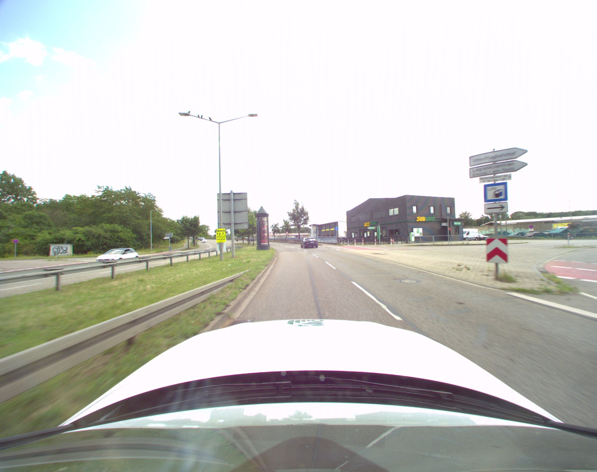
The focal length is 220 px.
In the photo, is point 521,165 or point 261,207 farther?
point 261,207

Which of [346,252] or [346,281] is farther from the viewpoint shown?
[346,252]

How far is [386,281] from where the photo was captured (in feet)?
23.7

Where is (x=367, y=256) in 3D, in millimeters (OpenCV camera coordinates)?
(4477, 1497, 15568)

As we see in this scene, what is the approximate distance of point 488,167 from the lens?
7.05m

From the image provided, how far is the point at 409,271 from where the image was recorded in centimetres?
898

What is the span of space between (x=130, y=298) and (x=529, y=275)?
12.1 meters

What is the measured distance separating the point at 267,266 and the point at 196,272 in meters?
3.36

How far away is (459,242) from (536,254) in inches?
735

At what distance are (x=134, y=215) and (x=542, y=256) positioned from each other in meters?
62.3

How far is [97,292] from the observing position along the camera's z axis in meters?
6.91

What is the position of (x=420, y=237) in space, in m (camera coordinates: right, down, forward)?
(18.11, 0.36, 34.41)

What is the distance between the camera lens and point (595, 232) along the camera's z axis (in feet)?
109

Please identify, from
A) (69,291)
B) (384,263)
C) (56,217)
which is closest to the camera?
(69,291)

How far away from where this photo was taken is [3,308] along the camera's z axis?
534cm

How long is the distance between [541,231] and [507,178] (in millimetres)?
63037

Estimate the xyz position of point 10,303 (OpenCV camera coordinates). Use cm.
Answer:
(-752, 176, 575)

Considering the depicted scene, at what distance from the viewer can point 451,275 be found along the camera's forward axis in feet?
25.1

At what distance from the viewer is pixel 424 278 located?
7.43 meters

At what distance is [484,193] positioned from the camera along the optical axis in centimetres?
711

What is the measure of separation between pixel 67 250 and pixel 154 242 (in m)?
19.1

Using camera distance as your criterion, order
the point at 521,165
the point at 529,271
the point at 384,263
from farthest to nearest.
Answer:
the point at 384,263 > the point at 529,271 > the point at 521,165

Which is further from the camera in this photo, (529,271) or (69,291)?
(529,271)
